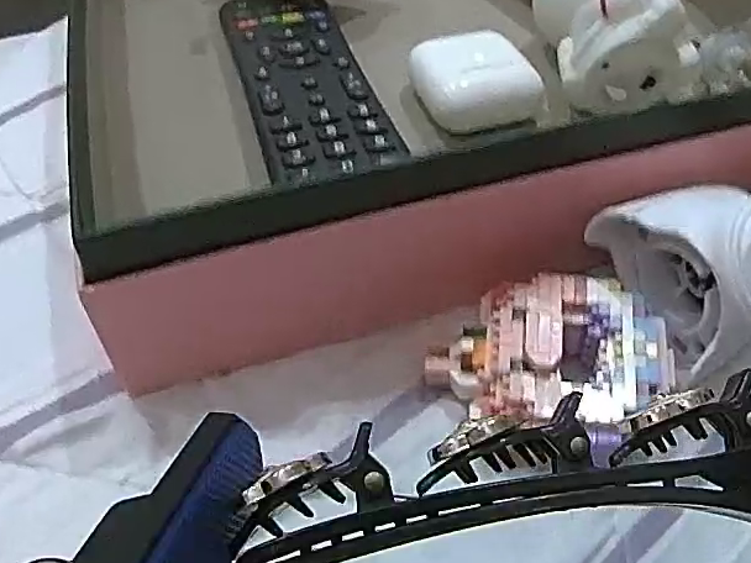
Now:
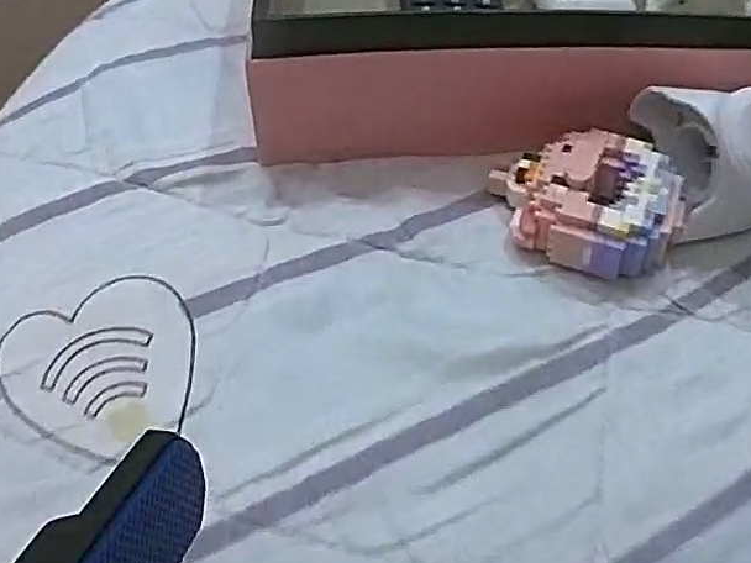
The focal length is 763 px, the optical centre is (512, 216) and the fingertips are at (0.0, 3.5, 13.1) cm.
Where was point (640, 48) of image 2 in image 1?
[582, 164]
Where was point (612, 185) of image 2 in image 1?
[580, 345]
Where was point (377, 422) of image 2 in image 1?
out of view
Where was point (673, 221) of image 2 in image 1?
[669, 385]
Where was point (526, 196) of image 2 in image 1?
[481, 390]
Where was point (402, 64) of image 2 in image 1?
[289, 250]
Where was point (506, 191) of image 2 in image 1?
[451, 382]
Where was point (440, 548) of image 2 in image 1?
out of view
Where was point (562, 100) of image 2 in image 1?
[495, 244]
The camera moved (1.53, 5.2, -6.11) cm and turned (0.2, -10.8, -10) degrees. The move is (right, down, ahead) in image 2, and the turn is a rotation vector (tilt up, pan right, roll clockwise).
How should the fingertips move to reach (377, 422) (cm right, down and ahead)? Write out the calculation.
In image 1: out of view, so can't triangulate
Depth ~ 19.7 cm
Right of the camera ~ -3.6 cm
Down from the camera ~ 5.5 cm
From the fingertips = (right, down, depth) - fingertips = (-3.6, 5.5, 19.7) - (0.0, 3.5, 13.1) = (-3.6, 2.0, 6.6) cm
Between the fingers? no
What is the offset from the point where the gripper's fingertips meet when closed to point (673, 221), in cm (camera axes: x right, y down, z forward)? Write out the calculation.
In image 1: (669, 385)
Lens distortion: small
Corrected for the turn = (669, 385) rotated by (-0.2, 10.8, 10) degrees = (792, 436)
Disparity in y = 436 - 221 = 215 px
Pixels from centre = 436 - 216 = 220 px
Depth = (focal length * move down - pixels from centre * move ahead) / disparity = (763 * 5.2 - 220 * (-6.11)) / 215 = (3967.6 - (-1344.2)) / 215 = 5311.8 / 215 = 24.7 cm
Right of the camera = (x - centre x) * depth / focal length = (673 - 512) * 24.7 / 763 = 5.2 cm
Down from the camera = (y - centre y) * depth / focal length = (221 - 216) * 24.7 / 763 = 0.2 cm
From the fingertips = (right, down, depth) - fingertips = (5.2, 0.2, 24.7) - (0.0, 3.5, 13.1) = (5.2, -3.3, 11.6) cm
Between the fingers? no
